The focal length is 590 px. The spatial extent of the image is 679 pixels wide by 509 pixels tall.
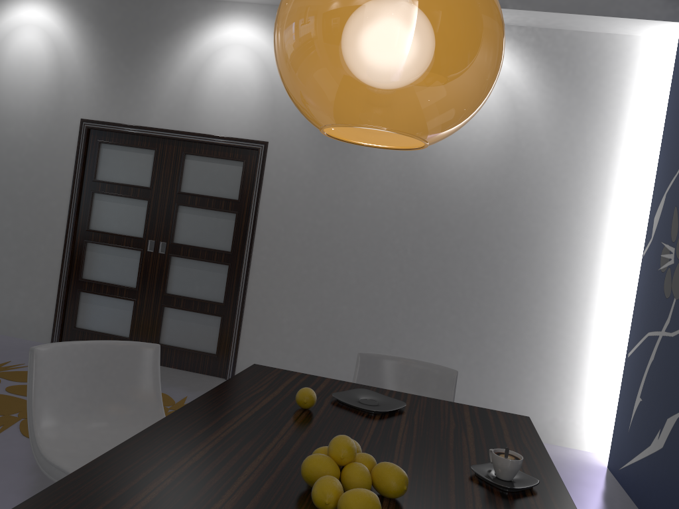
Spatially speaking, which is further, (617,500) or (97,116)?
(97,116)

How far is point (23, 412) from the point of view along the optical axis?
11.9ft

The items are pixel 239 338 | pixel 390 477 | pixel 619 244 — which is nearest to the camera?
pixel 390 477

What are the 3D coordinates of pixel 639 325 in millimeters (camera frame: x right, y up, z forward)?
(2051, -487, 4020)

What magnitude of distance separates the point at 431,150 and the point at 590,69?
4.40 feet

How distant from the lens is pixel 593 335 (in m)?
4.53

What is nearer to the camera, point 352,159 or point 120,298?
point 352,159

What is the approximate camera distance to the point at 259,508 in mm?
1223

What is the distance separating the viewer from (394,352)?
15.7 ft

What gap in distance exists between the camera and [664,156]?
404 centimetres

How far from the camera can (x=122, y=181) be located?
17.2 ft

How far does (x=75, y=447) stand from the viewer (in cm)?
211

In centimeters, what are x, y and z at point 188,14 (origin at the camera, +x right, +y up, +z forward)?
(-130, 207, 509)

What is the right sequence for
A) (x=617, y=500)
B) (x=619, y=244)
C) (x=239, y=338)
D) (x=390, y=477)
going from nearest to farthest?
(x=390, y=477), (x=617, y=500), (x=619, y=244), (x=239, y=338)

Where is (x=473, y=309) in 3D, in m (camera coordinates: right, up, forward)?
(1.06, -0.44, 4.68)

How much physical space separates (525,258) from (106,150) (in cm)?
373

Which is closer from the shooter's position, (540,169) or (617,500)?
(617,500)

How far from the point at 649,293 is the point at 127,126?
14.3ft

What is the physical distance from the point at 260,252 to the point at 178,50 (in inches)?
74.8

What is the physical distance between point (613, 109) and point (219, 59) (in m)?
3.22

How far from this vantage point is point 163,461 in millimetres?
1378

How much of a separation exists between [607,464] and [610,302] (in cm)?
119

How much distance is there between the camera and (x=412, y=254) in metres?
4.76
